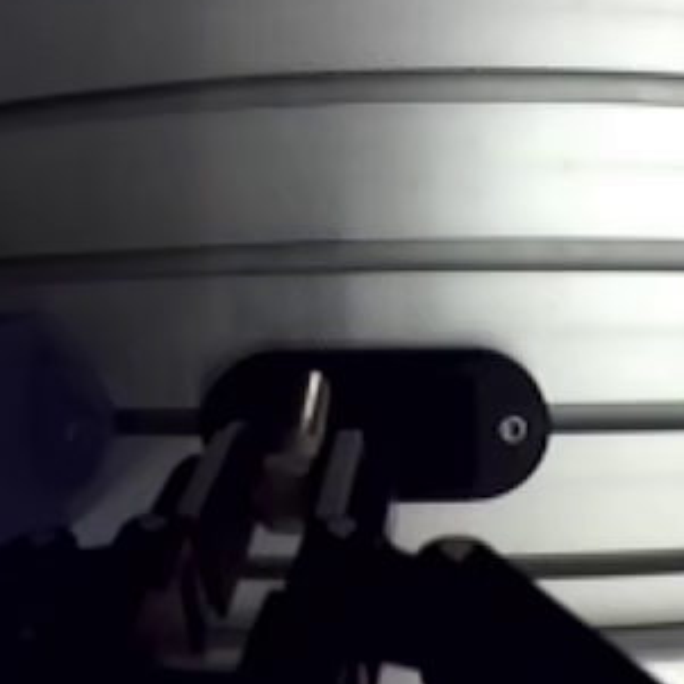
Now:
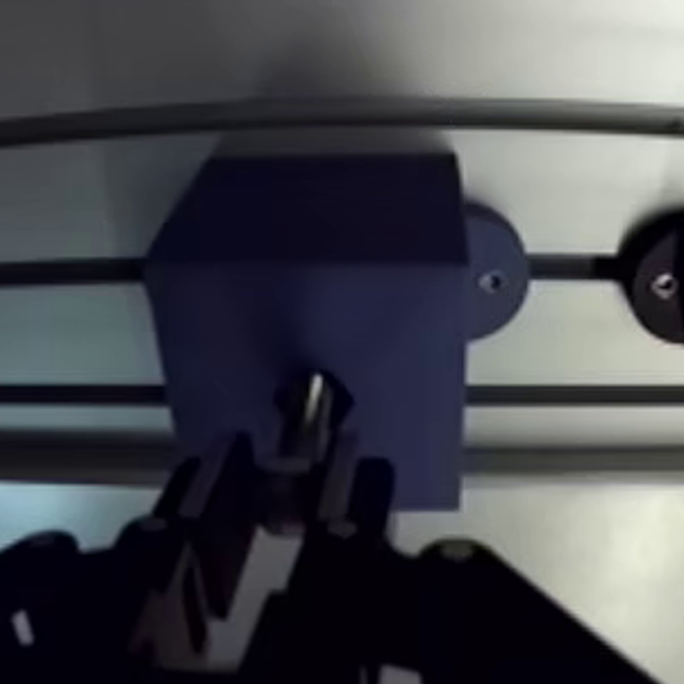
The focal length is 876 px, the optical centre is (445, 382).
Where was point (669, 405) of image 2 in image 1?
hidden
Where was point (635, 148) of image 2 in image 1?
[196, 293]
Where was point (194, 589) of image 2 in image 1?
on the gripper
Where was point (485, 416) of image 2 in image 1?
hidden
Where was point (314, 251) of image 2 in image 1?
out of view
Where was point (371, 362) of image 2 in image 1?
out of view
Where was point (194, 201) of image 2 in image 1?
out of view
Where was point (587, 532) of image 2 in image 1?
out of view
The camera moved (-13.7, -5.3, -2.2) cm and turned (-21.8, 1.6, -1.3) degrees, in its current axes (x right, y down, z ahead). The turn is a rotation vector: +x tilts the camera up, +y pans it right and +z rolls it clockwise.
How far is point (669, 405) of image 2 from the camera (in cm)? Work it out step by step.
In image 1: hidden, so can't triangulate
Depth by eye ≈ 30.5 cm
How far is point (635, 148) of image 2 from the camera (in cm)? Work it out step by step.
In image 1: (196, 293)
Lens distortion: too large to triangulate
Depth by eye ≈ 24.9 cm
